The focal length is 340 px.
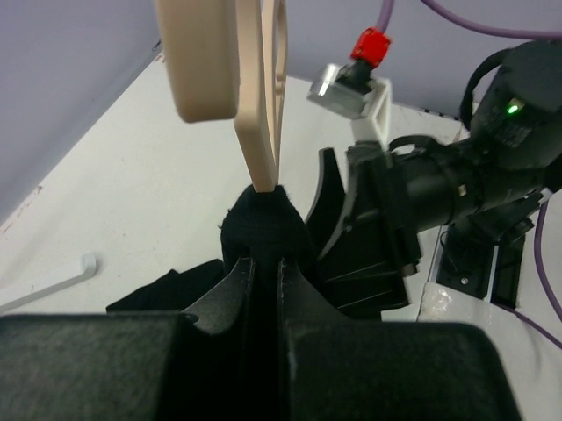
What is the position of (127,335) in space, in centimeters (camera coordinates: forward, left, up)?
(3.6, 1.7, -1.3)

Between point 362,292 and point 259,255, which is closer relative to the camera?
point 259,255

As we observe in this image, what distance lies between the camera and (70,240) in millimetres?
576

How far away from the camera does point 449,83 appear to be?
2.194 feet

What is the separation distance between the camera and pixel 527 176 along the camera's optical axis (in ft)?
0.784

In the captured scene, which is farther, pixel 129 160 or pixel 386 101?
pixel 129 160

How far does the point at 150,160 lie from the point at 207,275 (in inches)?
10.60

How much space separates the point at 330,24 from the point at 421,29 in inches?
6.82

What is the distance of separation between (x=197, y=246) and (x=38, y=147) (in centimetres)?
38.6

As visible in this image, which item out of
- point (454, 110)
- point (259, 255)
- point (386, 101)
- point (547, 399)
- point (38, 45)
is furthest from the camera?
point (454, 110)

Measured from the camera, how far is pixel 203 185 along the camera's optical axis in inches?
24.43

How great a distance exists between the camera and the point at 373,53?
0.218 m

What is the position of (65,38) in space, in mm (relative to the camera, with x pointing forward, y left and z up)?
(631, 413, 327)

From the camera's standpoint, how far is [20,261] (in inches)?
22.03

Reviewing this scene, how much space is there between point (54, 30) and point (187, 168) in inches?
13.36

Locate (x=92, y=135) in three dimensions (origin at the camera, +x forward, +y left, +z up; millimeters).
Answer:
(690, 395, 158)

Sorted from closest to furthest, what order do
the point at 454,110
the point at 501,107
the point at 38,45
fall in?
the point at 501,107, the point at 38,45, the point at 454,110

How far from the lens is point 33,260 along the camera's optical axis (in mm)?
560

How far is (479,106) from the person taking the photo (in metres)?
0.226

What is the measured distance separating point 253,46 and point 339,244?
5.90 inches

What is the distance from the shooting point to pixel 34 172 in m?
0.646

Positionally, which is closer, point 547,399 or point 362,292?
point 362,292

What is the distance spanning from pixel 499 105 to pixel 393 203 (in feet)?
0.283
